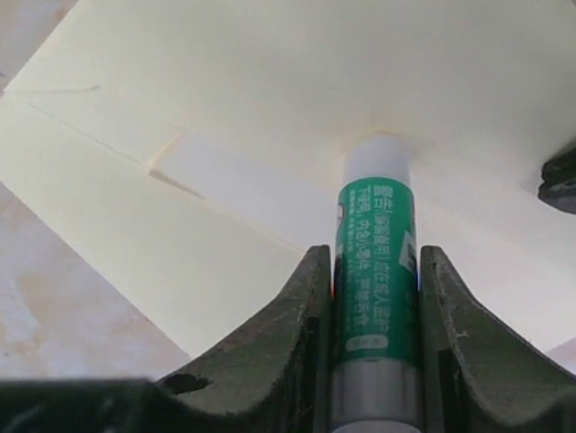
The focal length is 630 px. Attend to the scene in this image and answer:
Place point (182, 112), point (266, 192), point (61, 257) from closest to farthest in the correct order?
point (182, 112) < point (266, 192) < point (61, 257)

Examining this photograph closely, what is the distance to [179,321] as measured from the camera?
23.3 cm

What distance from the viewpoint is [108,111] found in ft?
0.534

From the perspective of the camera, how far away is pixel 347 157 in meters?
0.166

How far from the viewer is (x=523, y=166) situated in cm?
17.7

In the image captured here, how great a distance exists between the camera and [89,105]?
162 mm

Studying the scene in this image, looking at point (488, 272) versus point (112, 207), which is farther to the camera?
point (488, 272)

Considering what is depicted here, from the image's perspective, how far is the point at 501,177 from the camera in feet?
0.591

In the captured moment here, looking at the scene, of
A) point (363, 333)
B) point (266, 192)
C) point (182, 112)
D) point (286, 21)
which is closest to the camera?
point (363, 333)

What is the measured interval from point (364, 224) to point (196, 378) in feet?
0.231

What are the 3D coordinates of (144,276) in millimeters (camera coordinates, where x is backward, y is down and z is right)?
(-213, 19, -45)

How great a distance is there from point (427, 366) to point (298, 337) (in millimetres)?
36

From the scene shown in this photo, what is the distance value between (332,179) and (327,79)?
0.115 ft

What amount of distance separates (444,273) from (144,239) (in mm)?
107

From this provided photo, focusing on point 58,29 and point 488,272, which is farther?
point 488,272

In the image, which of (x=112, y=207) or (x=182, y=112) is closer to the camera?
(x=182, y=112)

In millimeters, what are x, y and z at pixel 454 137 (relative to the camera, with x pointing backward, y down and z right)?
(-168, -22, 46)

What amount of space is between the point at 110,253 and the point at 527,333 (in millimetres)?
160

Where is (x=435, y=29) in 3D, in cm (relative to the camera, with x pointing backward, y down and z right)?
(-14.3, -4.4, 3.5)

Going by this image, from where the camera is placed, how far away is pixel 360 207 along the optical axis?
0.146 m

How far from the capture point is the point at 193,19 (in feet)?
0.470

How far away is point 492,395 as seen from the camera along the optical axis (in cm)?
6.7

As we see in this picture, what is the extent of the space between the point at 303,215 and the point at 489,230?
61 millimetres
